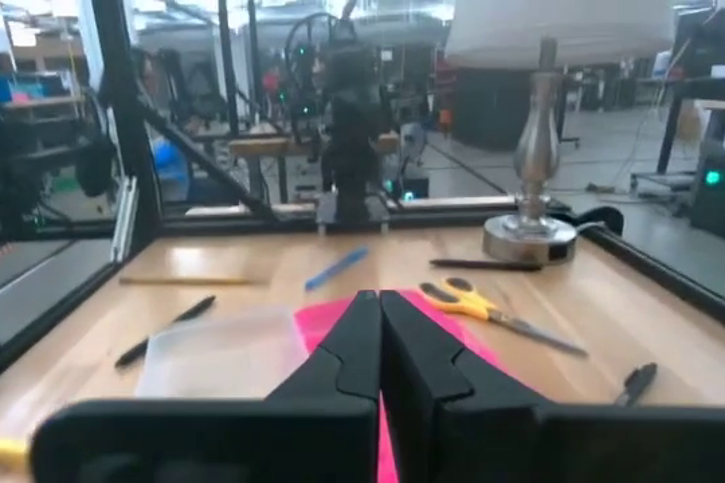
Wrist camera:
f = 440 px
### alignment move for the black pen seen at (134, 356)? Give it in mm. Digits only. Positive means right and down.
-205, +197

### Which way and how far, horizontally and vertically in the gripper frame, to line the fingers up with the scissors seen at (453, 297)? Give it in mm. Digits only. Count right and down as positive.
+124, +181

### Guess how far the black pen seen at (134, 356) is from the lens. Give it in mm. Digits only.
419

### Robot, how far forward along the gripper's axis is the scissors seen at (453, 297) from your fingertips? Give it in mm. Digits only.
349

